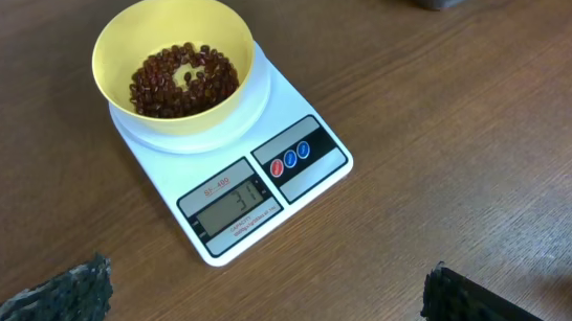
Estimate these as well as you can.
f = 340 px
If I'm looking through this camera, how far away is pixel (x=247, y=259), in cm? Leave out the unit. 27.5
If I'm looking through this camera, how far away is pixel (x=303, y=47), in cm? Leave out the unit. 37.4
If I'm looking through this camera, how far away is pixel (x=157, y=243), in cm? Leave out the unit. 27.4
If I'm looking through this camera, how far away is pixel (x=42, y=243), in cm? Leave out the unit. 26.5
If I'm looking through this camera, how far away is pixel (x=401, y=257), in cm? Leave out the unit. 28.7
